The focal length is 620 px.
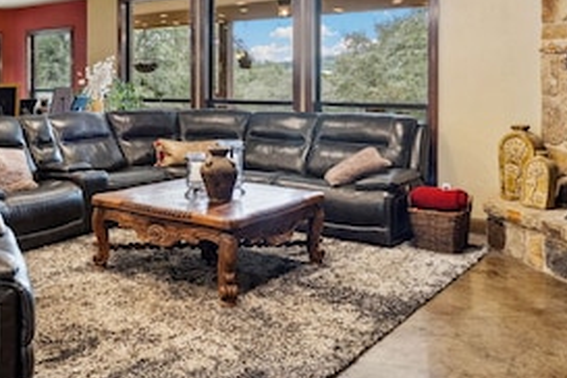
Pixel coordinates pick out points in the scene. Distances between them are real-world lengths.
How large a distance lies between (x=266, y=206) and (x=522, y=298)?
5.03 ft

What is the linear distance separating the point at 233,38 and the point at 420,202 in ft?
10.4

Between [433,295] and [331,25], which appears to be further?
[331,25]

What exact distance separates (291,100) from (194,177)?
2.67 m

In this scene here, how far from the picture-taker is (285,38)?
261 inches

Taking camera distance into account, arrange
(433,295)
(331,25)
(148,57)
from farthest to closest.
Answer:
(148,57) → (331,25) → (433,295)

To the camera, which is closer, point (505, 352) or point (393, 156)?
point (505, 352)

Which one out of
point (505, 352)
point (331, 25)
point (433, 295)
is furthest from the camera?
point (331, 25)

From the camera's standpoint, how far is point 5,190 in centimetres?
439

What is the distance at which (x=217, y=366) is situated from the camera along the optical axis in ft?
9.34

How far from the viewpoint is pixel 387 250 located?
4944 millimetres

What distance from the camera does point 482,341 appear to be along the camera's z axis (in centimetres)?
341

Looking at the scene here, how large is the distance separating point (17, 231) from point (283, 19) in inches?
144

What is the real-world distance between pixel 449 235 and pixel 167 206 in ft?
7.12

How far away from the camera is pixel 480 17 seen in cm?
548

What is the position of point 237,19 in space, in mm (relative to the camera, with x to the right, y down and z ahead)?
(-524, -1963, 7091)

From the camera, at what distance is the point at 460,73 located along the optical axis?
18.6ft

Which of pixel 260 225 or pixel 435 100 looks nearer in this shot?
pixel 260 225

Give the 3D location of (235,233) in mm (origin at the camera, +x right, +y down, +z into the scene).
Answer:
(-287, 242, 3639)

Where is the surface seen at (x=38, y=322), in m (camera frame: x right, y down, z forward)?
(-1.25, 0.69, 3.14)

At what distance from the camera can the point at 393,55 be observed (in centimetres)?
649

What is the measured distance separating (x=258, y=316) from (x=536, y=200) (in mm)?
2460

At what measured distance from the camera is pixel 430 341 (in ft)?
11.0
